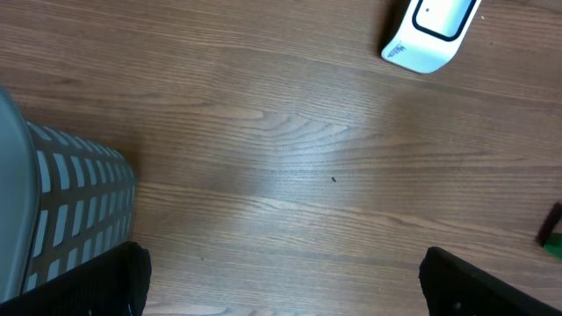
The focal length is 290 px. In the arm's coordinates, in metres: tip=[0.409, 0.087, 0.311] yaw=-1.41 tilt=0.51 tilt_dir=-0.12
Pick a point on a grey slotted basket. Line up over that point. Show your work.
Grey slotted basket: at (86, 175)
Spot straight below the gripper: (248, 189)
Error right in the picture ≈ -0.132 m
Error up in the picture ≈ 0.024 m
Picture right, in the arm's axes = (cos(yaw), sin(yaw)) = (cos(-1.41), sin(-1.41)) = (0.160, -0.987)
Picture up, in the arm's axes = (-sin(yaw), cos(yaw)) = (0.987, 0.160)
Move = error right × picture right + error up × picture up = -0.132 × (0.160, -0.987) + 0.024 × (0.987, 0.160) = (0.003, 0.134) m
New position = tip + move = (0.409, 0.087) + (0.003, 0.134) = (0.412, 0.221) m
Distance to move = √(0.003² + 0.134²) = 0.134 m
Lined up to begin with (within 0.02 m)? 0.134 ≥ 0.02, so no
